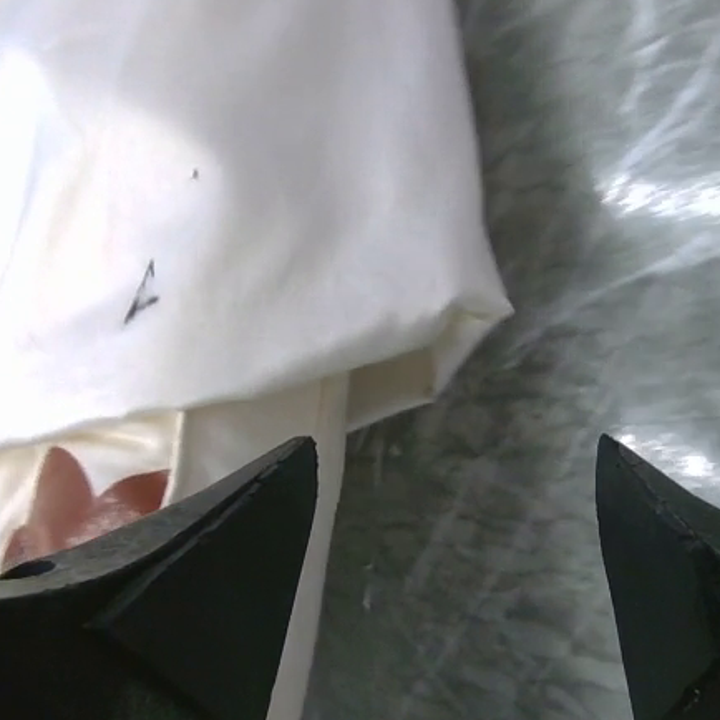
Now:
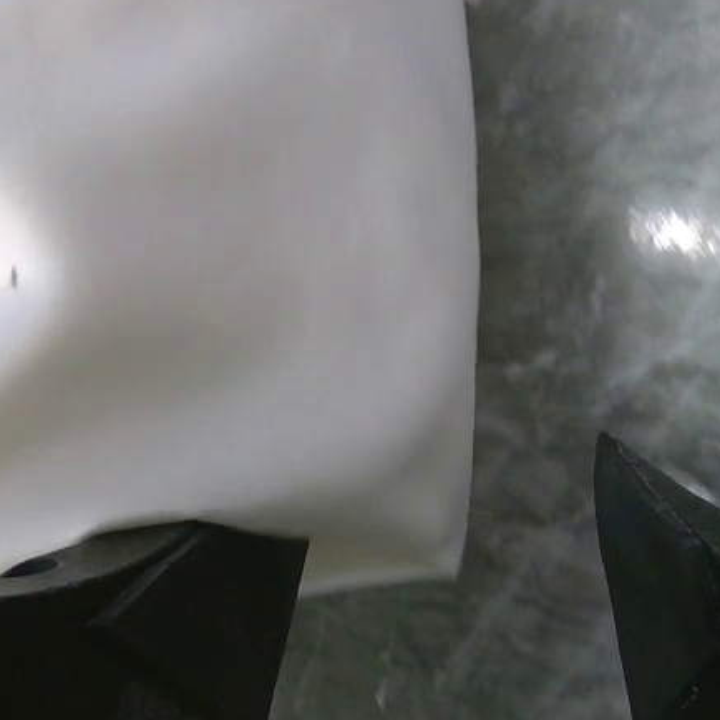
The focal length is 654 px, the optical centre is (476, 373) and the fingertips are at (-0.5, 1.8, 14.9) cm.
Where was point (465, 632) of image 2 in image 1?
[424, 544]
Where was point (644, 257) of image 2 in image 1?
[538, 245]
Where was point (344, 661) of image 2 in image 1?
[338, 574]
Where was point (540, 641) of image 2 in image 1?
[477, 547]
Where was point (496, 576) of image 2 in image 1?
[445, 499]
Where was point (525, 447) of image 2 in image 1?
[461, 397]
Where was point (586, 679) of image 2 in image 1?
[510, 575]
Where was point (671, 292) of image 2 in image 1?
[554, 272]
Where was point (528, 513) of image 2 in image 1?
[465, 448]
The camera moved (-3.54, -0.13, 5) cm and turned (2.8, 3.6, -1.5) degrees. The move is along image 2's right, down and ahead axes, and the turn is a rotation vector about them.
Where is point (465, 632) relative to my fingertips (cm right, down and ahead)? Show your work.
Same point in image 1: (424, 544)
Lens distortion: small
Without the rotation = (424, 544) rotated by (-2.8, -3.6, 1.5) degrees = (376, 578)
Parallax in x = 376 - 465 = -89 px
Pixels from centre = 376 - 476 = -100 px
Depth = (focal length × move right - pixels from centre × move ahead) / parallax = (654 × (-3.54) - (-100) × 5) / (-89) = (-2315.16 - (-500)) / (-89) = -1815.16 / (-89) = 20.4 cm
Right of the camera = (x - centre x) × depth / focal length = (465 - 476) × 20.4 / 654 = -0.3 cm
Down from the camera = (y - centre y) × depth / focal length = (632 - 373) × 20.4 / 654 = 8.1 cm
From the fingertips = (right, down, depth) - fingertips = (-0.3, 8.1, 20.4) - (-0.5, 1.8, 14.9) = (0.2, 6.3, 5.5) cm
Would the fingertips close on that exact spot? no
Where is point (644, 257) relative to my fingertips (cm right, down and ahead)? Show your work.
Same point in image 1: (538, 245)
Lens distortion: small
Without the rotation = (538, 245) rotated by (-2.8, -3.6, 1.5) degrees = (499, 279)
Parallax in x = 499 - 644 = -145 px
Pixels from centre = 499 - 476 = 23 px
Depth = (focal length × move right - pixels from centre × move ahead) / parallax = (654 × (-3.54) - 23 × 5) / (-145) = (-2315.16 - 115) / (-145) = -2430.16 / (-145) = 16.8 cm
Right of the camera = (x - centre x) × depth / focal length = (644 - 476) × 16.8 / 654 = 4.3 cm
Down from the camera = (y - centre y) × depth / focal length = (257 - 373) × 16.8 / 654 = -3.0 cm
From the fingertips = (right, down, depth) - fingertips = (4.3, -3.0, 16.8) - (-0.5, 1.8, 14.9) = (4.8, -4.8, 1.9) cm
Would the fingertips close on that exact spot? no
